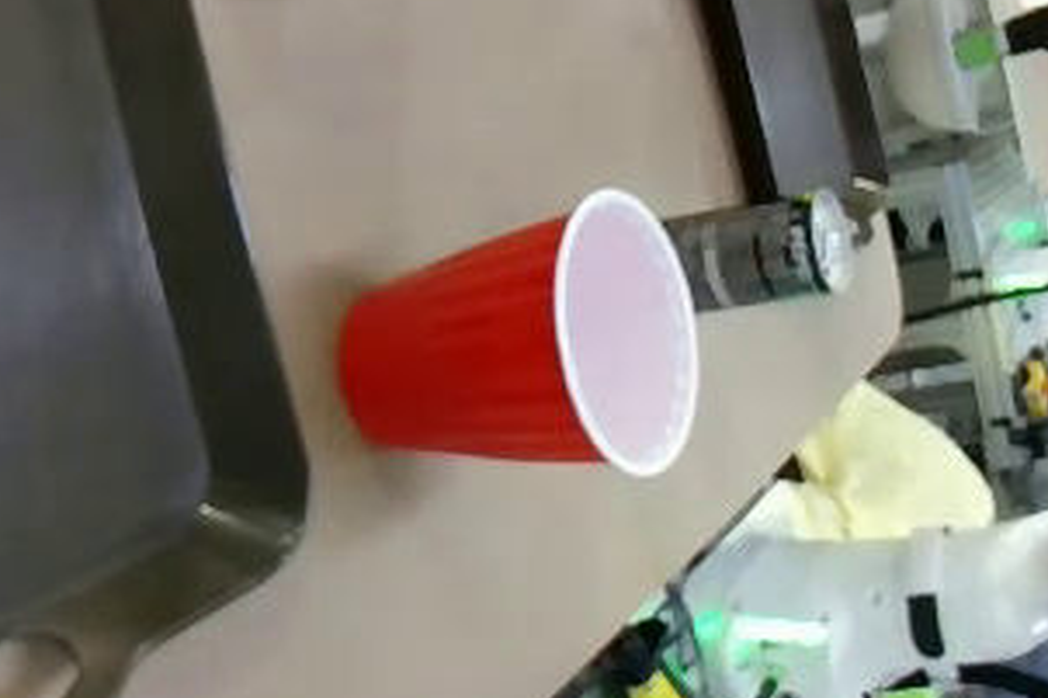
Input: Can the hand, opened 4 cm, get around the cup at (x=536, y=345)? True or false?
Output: false
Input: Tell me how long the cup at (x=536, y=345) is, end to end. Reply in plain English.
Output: About 12.5 cm, I think.
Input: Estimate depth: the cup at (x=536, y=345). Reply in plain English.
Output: The depth is 39.2 cm.
